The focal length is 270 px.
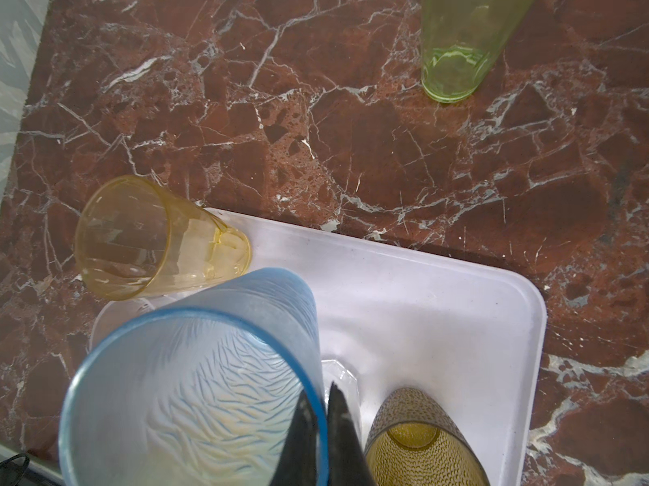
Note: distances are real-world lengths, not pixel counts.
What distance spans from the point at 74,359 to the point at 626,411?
0.601 metres

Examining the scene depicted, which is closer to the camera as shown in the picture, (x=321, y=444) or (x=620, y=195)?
(x=321, y=444)

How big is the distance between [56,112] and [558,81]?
66.9cm

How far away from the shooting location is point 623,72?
26.1 cm

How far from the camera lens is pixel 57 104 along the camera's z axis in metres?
0.426

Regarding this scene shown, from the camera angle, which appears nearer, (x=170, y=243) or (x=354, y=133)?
(x=170, y=243)

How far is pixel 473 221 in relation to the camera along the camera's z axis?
0.895 feet

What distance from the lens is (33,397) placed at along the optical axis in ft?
1.207

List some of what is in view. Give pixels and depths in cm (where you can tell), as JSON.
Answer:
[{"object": "blue-grey glass", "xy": [199, 379]}, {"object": "tray", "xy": [423, 295], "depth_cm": 27.2}]

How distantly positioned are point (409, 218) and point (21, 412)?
1.879 feet

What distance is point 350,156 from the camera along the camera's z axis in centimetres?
30.8

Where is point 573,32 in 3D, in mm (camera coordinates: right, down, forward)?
(240, -191, 274)

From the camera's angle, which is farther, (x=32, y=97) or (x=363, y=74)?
(x=32, y=97)

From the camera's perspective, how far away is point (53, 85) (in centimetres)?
43.3

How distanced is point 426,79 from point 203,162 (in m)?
0.274

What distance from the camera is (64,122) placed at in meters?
0.418

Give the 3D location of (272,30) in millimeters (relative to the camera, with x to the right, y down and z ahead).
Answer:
(-67, -255, 351)

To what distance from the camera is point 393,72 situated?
0.309 metres
